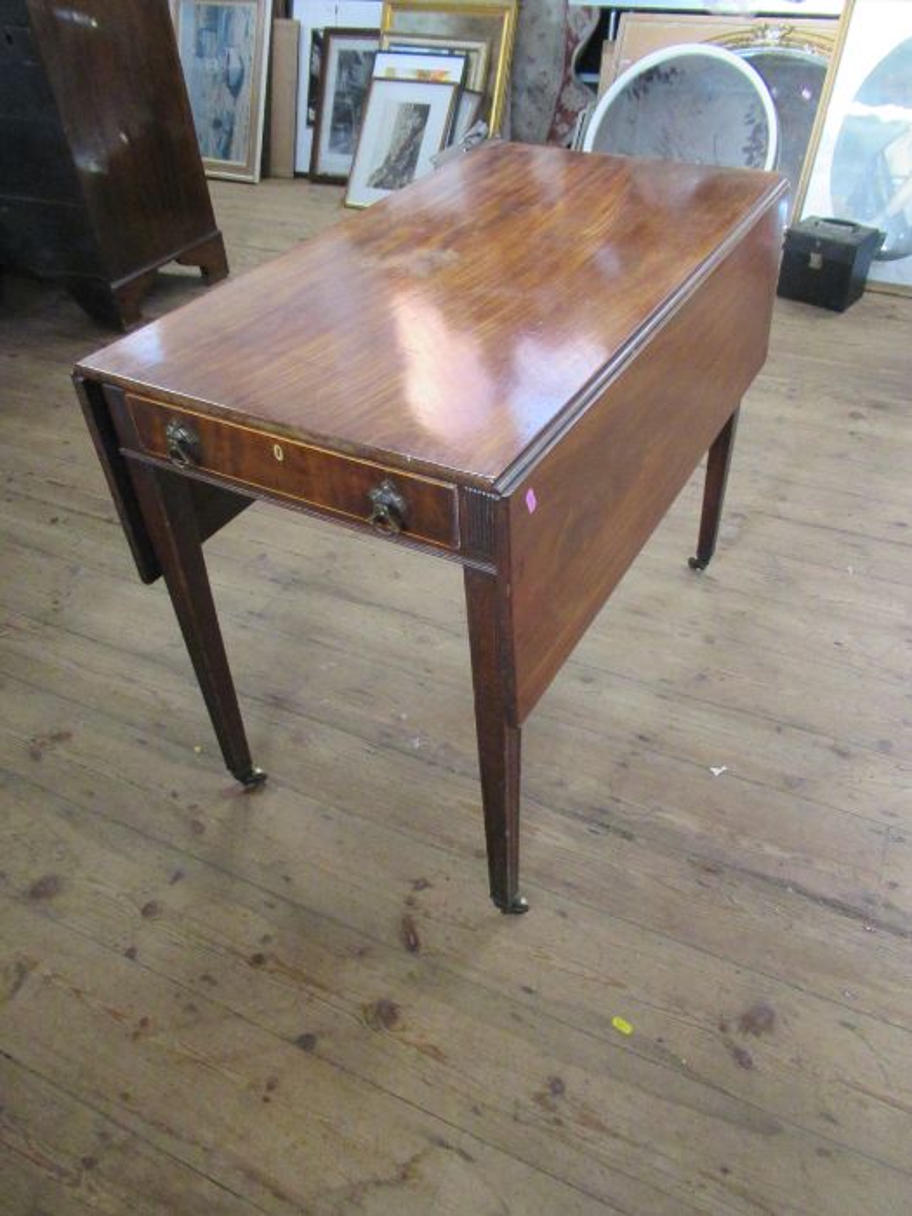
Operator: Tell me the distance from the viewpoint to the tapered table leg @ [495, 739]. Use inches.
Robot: 63.5
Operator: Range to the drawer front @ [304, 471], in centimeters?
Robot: 149.7
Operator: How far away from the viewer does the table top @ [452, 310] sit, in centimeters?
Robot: 167.0
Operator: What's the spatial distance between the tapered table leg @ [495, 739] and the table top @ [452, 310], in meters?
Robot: 0.554
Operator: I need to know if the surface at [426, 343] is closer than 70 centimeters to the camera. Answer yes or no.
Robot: No
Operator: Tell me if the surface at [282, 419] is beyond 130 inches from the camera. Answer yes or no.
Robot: No
